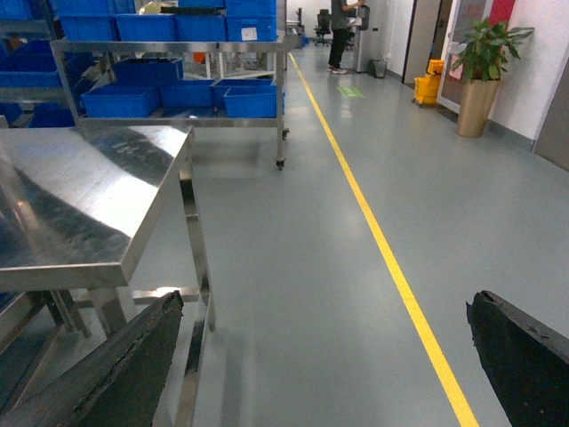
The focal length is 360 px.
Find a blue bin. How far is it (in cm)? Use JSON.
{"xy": [127, 22], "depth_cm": 229.5}
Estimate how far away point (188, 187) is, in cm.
100.3
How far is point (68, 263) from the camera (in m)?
0.453
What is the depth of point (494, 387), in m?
0.091
